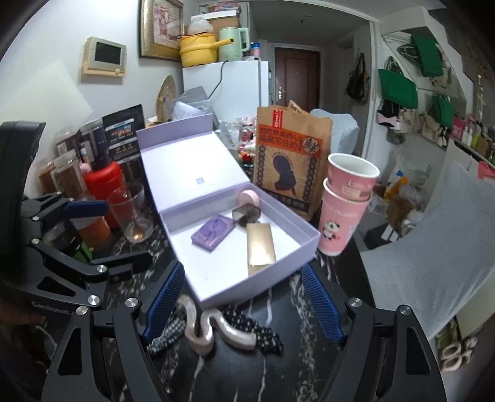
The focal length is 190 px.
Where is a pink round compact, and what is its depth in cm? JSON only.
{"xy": [248, 196], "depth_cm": 41.6}
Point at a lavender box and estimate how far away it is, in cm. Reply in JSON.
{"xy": [193, 187], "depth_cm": 40.3}
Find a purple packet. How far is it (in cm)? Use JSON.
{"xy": [219, 226], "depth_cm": 37.8}
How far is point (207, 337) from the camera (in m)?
0.190
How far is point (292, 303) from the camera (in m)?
0.258
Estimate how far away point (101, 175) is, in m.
0.330
